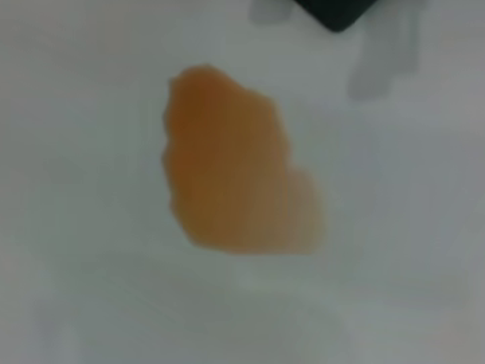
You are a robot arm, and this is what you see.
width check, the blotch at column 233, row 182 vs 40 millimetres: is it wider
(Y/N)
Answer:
Y
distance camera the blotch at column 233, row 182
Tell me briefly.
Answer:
About 341 millimetres.
